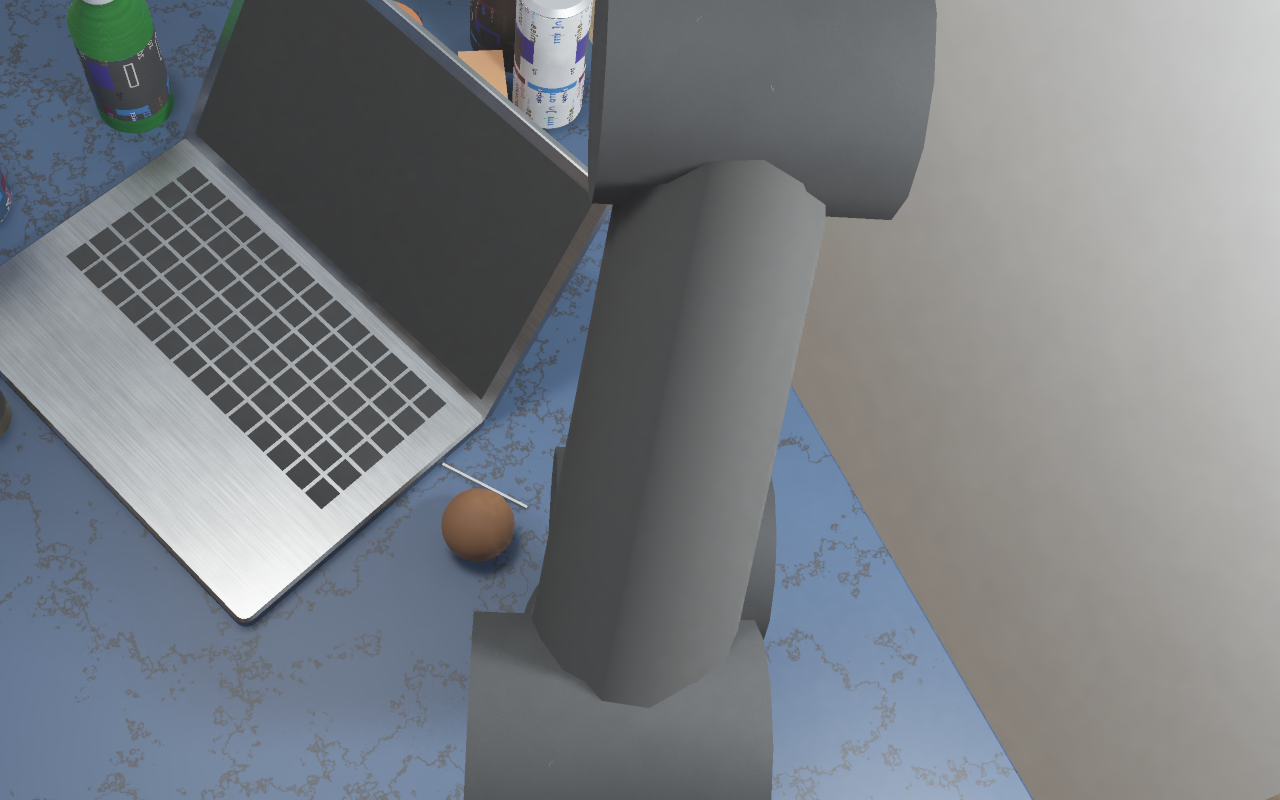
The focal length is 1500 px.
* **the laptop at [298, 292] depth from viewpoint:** 1.048 meters
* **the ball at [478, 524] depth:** 0.951 meters
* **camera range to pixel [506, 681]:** 0.543 meters
